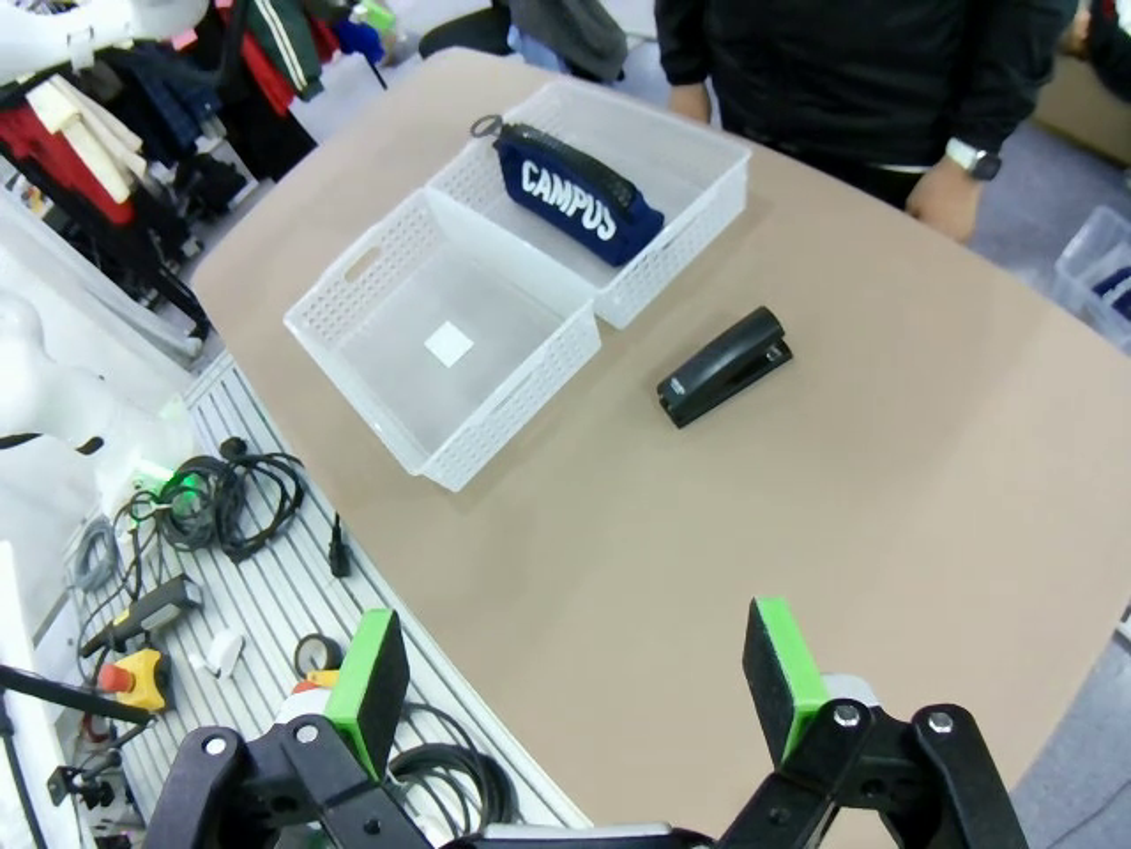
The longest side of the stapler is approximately twelve centimetres.
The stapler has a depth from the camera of fifty centimetres.
